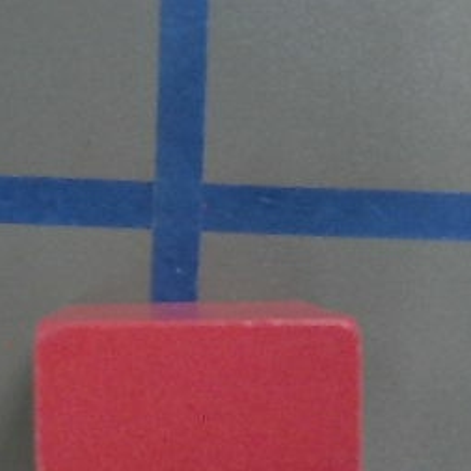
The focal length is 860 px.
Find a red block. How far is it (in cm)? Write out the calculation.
Pixel: (200, 425)
Endpoints: (38, 467), (360, 467)
Span in the image = 360 - 38 = 322 px
Physical span ≈ 5.1 cm
Depth = focal length * physical span / span in the image = 860 * 5.1 / 322 = 13.6 cm
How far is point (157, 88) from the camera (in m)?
0.179
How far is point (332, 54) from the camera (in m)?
0.178
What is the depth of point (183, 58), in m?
0.179
